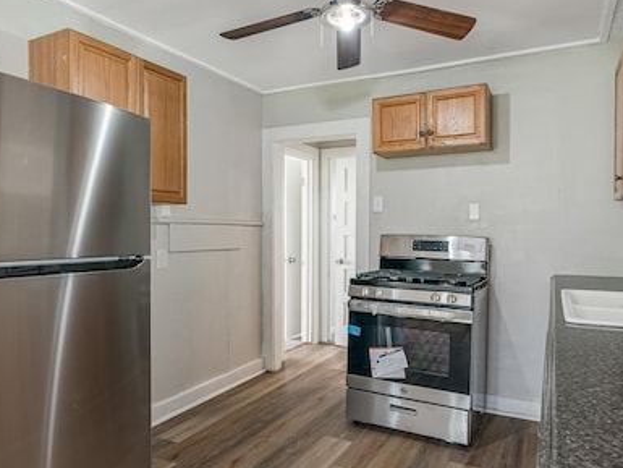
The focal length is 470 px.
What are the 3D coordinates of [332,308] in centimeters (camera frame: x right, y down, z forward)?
(23, 79, 508)

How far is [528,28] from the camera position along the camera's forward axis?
266 cm

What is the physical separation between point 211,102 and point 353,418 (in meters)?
2.36

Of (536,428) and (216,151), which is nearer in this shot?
(536,428)

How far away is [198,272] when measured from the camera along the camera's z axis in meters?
3.31

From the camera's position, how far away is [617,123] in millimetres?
2617

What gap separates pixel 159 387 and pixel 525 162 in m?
2.74

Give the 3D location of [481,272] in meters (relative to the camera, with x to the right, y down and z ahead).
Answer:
(1.12, 0.25, 3.12)

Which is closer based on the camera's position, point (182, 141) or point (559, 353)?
point (559, 353)

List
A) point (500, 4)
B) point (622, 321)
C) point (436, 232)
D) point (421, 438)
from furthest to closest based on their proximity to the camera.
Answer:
1. point (436, 232)
2. point (421, 438)
3. point (500, 4)
4. point (622, 321)

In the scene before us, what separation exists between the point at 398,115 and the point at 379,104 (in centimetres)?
17

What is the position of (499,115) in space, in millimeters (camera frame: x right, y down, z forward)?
(1246, -786, 3114)

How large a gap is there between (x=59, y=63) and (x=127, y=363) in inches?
52.6

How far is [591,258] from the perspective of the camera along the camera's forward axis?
9.47 feet

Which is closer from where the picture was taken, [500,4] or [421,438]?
[500,4]

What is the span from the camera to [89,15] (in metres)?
2.50

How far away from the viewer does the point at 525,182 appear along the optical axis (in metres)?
3.06

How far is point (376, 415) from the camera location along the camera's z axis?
9.50ft

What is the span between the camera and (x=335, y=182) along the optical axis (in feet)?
16.3

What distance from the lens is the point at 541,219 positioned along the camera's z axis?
9.92 feet

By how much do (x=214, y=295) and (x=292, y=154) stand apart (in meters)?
1.74

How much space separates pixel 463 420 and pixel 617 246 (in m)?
1.38

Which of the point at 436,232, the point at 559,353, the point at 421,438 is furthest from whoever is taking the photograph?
the point at 436,232
